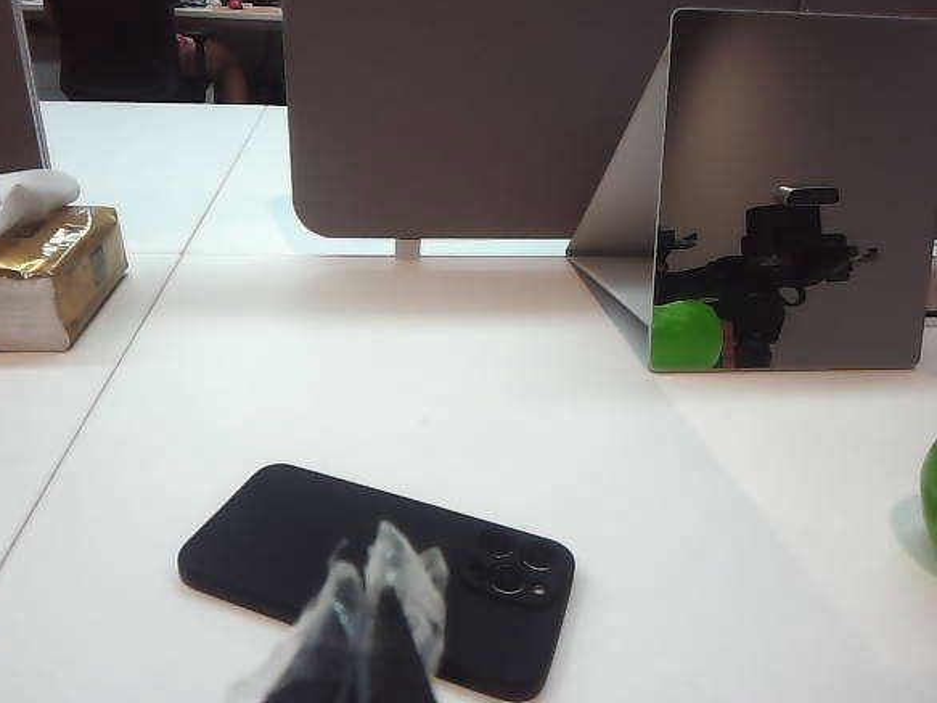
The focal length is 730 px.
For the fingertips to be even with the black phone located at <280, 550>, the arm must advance 16.5 centimetres.
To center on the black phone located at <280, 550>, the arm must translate left.
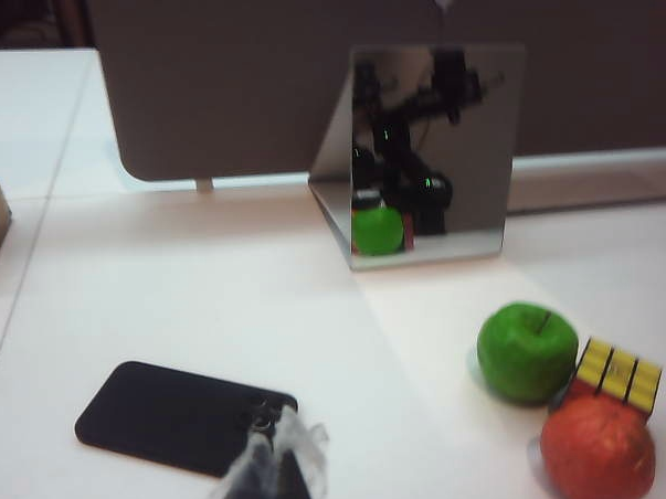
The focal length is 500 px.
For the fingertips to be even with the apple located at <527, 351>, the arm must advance 25.8 centimetres.
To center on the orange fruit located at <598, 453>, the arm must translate right.
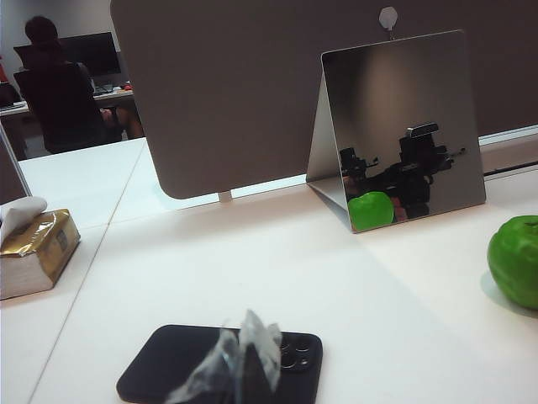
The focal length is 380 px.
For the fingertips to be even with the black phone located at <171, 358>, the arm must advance 15.9 centimetres.
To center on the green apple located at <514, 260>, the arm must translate right.
